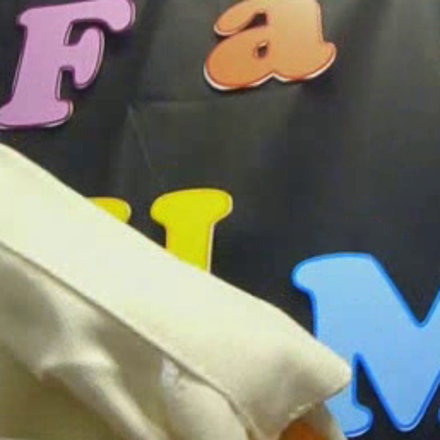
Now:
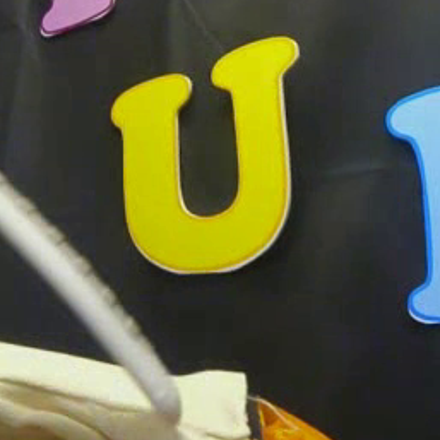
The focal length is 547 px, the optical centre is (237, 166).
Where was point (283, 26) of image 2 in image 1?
[222, 179]
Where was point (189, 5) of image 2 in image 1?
[140, 138]
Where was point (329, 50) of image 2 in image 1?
[257, 207]
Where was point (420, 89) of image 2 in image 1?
[325, 253]
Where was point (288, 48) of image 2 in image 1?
[223, 201]
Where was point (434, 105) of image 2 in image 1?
[334, 268]
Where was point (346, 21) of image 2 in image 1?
[277, 184]
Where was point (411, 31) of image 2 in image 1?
[327, 199]
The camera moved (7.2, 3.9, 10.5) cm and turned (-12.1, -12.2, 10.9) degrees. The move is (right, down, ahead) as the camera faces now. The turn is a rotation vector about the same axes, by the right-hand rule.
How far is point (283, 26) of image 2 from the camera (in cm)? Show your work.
Match in image 1: (222, 179)
Lens distortion: too large to triangulate
Depth by eye: about 71.3 cm
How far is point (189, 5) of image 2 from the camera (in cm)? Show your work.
Match in image 1: (140, 138)
Lens distortion: too large to triangulate
Depth by eye: about 79.0 cm
